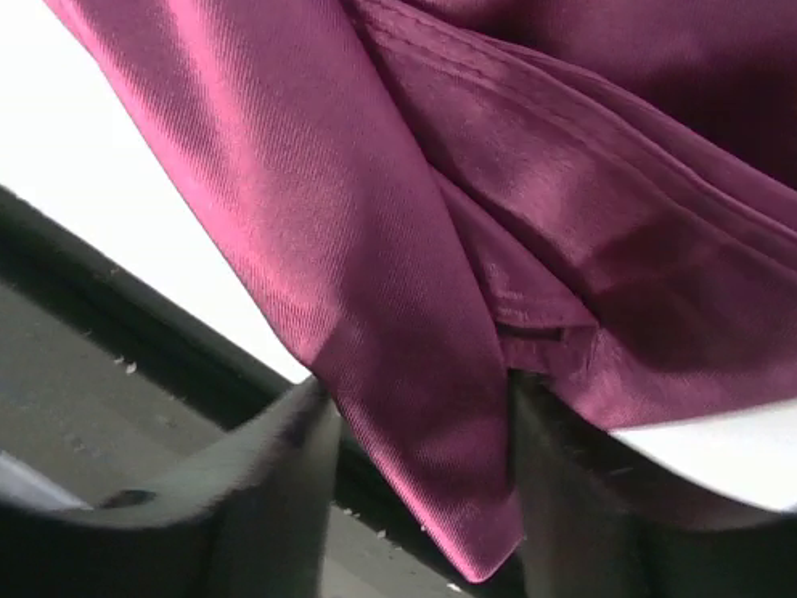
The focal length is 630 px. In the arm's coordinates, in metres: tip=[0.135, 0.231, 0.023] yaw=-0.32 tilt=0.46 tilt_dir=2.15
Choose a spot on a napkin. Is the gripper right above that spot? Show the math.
Napkin: at (389, 319)
Where the gripper would land: (418, 370)
Error right in the image ~ 0.000 m
Error up in the image ~ 0.025 m
Image right, in the arm's axes = (cos(yaw), sin(yaw)) = (cos(-0.32), sin(-0.32)) = (0.949, -0.315)
Image up, in the arm's axes = (-sin(yaw), cos(yaw)) = (0.315, 0.949)
Move = error right * image right + error up * image up = 0.000 * (0.949, -0.315) + 0.025 * (0.315, 0.949) = (0.008, 0.024) m
Goal = tip + move = (0.135, 0.231) + (0.008, 0.024) = (0.143, 0.255) m
Length of the move = sqrt(0.008**2 + 0.024**2) = 0.025 m
Lined up (within 0.02 m)? 0.025 >= 0.02, so no
